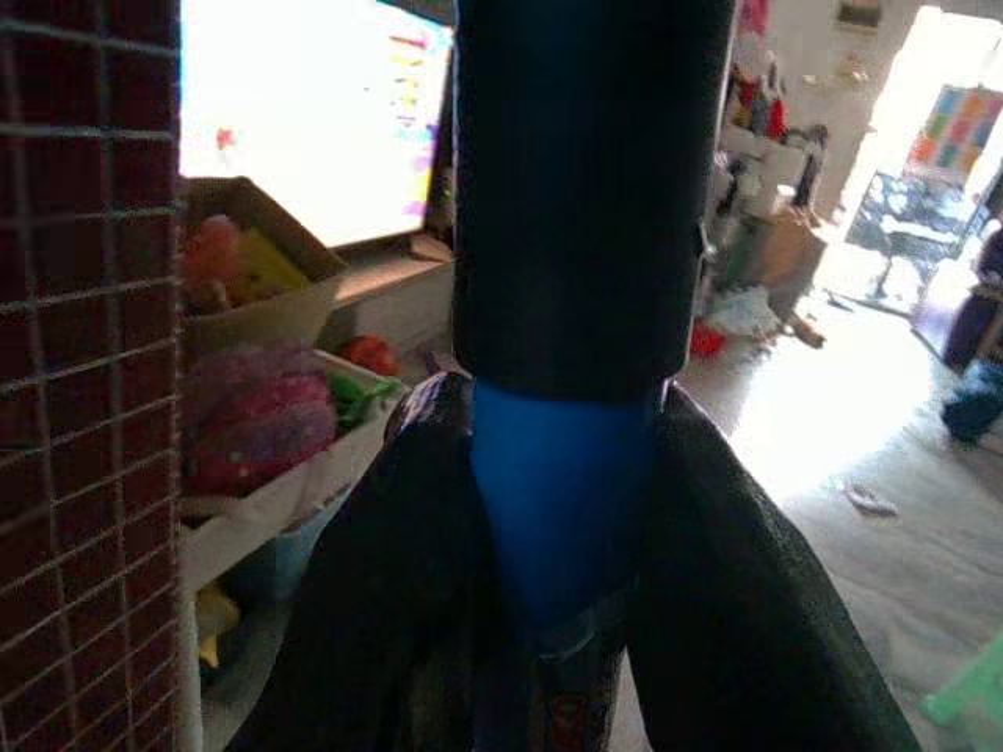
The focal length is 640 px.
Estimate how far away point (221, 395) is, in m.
0.730
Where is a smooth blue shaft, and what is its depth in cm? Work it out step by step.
Position in the image: (561, 469)
Opposite edges: (486, 505), (642, 521)
Span in the image = sqrt((642 - 486)**2 + (521 - 505)**2) = 157 px
Real span ~ 1.7 cm
Depth = focal length * real span / span in the image = 640 * 1.7 / 157 = 6.9 cm
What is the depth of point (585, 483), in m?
0.064
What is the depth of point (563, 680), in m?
0.074
